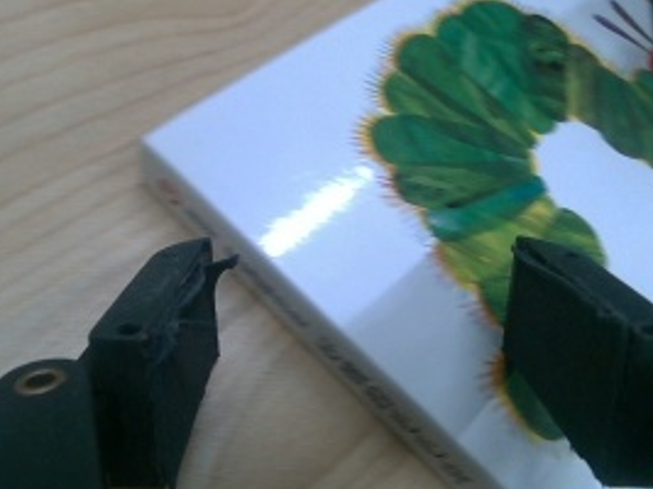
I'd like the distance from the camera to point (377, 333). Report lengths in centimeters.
9.9 cm
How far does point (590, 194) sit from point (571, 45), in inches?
2.5 in
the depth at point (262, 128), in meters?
0.103 m
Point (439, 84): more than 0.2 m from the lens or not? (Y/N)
N
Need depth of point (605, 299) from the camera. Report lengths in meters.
0.074 m
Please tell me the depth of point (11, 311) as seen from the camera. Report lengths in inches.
3.9 in
